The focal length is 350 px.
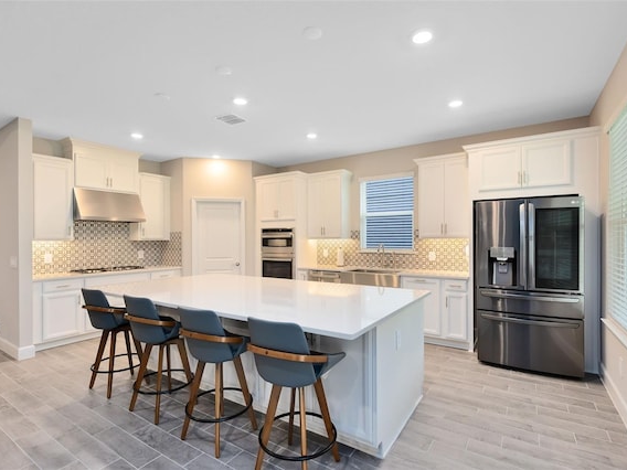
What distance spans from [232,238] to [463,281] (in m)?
3.61

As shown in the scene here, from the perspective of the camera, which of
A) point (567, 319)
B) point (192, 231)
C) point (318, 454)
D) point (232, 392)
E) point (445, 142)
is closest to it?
point (318, 454)

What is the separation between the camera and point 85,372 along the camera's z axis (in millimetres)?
3561

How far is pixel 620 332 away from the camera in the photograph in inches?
106

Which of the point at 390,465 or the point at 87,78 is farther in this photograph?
the point at 87,78

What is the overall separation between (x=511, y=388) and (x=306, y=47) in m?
3.33

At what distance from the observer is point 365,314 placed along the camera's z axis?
208 centimetres

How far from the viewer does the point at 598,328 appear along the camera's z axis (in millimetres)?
3421

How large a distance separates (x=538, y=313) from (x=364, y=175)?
3017mm

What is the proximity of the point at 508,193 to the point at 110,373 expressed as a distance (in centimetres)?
423

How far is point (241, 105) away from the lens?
3.58 m

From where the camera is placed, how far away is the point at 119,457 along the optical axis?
2.19m

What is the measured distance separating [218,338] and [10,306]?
354cm

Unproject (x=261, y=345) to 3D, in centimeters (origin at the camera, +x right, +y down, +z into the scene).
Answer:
(-28, 60, 190)

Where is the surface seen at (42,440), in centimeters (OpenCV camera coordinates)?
(-183, 139, 238)

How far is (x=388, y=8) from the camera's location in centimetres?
210

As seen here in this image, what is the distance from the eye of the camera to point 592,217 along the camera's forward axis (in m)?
3.47

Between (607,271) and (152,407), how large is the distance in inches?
158

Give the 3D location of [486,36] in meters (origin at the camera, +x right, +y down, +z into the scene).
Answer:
(1.16, -1.33, 2.39)

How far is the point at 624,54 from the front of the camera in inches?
101

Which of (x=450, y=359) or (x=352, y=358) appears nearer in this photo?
(x=352, y=358)

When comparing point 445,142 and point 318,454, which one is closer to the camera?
point 318,454

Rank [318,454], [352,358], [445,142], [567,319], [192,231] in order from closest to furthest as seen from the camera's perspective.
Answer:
1. [318,454]
2. [352,358]
3. [567,319]
4. [445,142]
5. [192,231]
